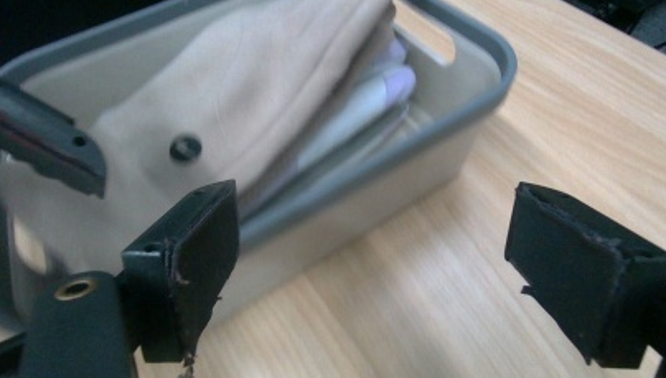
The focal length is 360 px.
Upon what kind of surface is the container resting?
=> A light wood-grain surface.
What depth does the camera see the spot at (408,337) at? Reply in plain English.
=> The scene depth at the spot at (408,337) is 19.8 centimetres.
Estimate the distance from the camera to the tub at pixel (417,154). Reply in plain English.
=> From the viewpoint of this photo, the tub at pixel (417,154) is 16.9 centimetres away.
Estimate the camera's range to the spot at (281,327). Reply in plain English.
=> The distance between the lens and the spot at (281,327) is 20.7 centimetres.
For this image, determine the depth of the spot at (172,368). Reply in plain English.
=> The scene depth at the spot at (172,368) is 20.0 centimetres.
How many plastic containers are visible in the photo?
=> There is one plastic container visible.
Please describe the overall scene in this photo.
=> A plastic container with a rim and a cut-out handle holds folded fabric items, including a beige one with a round dark mark. Dark gripper fingers with worn edges appear in the foreground. The container rests on a light surface with a wood-grain pattern.
